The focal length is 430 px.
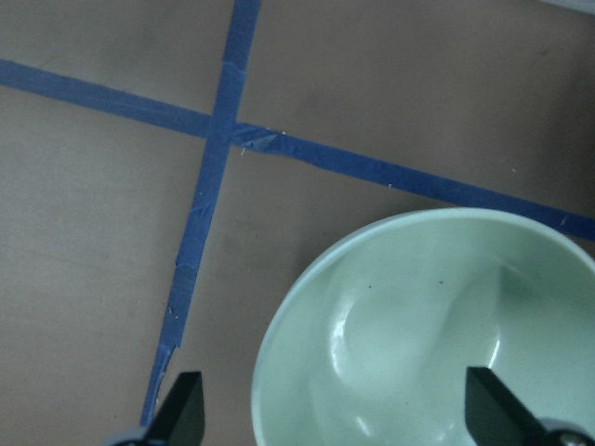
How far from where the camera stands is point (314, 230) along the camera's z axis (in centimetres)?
19.3

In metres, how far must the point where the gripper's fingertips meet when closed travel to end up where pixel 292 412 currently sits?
0.03

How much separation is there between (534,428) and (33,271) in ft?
0.65

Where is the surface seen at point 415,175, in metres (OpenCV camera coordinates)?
(0.051, -0.021, 0.189)

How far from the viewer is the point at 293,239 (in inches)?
7.63

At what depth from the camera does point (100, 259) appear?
0.19 meters

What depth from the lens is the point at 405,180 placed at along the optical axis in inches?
7.48

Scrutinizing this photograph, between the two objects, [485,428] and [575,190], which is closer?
[485,428]

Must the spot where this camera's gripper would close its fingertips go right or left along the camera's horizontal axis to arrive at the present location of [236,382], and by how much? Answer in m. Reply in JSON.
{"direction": "left", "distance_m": 0.042}

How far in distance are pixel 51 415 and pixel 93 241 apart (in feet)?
0.30

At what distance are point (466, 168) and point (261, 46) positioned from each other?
102mm

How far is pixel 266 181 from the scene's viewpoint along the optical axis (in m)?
0.19

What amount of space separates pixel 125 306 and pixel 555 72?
0.704ft

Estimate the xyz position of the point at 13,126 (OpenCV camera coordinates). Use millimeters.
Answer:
(-118, -40, 177)

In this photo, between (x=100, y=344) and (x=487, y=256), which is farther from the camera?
(x=100, y=344)

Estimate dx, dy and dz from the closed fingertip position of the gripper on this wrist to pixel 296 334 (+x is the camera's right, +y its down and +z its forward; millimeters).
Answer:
(-13, -12, 14)

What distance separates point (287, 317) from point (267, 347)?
0.046 ft

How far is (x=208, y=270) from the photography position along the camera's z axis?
19.5 cm

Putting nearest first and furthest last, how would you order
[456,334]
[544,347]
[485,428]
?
[485,428] < [544,347] < [456,334]

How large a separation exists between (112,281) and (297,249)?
84 millimetres

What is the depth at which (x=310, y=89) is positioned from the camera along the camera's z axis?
18.0cm

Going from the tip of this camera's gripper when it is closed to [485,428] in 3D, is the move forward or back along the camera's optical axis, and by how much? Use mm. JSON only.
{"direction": "back", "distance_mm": 31}

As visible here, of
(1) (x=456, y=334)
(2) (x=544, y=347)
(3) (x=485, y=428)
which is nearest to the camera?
(3) (x=485, y=428)

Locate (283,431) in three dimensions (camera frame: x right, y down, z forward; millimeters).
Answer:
(-6, 80, 165)

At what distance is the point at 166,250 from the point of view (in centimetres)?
19.2

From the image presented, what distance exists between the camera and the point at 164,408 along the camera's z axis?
0.12 meters

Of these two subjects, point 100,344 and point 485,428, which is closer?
point 485,428
